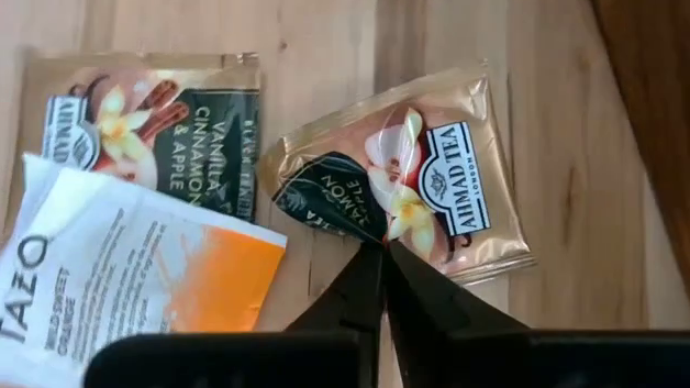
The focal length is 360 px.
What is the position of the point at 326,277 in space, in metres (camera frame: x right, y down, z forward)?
(-0.005, 0.025, 0.108)

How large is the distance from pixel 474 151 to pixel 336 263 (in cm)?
5.2

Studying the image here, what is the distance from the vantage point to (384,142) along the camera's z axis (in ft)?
0.336

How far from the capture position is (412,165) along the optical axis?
102 millimetres

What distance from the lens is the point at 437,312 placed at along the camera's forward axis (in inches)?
2.49

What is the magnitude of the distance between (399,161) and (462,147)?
0.019m

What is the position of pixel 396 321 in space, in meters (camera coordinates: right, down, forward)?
(0.013, 0.031, 0.087)

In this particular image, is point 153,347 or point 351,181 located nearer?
point 153,347

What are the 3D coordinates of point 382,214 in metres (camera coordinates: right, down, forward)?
(0.011, 0.006, 0.102)

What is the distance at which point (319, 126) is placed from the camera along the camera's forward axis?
0.338 feet

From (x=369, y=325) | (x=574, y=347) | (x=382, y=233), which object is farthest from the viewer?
(x=382, y=233)

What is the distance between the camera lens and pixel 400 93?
10.3 cm

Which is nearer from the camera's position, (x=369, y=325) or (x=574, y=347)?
(x=574, y=347)

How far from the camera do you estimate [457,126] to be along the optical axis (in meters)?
0.102

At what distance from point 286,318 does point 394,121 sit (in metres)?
0.067

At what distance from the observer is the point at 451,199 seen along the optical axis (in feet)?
0.336

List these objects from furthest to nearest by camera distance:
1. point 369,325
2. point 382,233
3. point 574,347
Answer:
point 382,233 > point 369,325 > point 574,347

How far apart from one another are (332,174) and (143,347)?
0.073 metres

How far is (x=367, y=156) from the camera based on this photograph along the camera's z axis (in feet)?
0.337

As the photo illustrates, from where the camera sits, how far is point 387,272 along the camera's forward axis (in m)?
0.089

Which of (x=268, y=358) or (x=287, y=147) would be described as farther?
(x=287, y=147)

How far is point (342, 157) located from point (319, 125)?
1.1cm
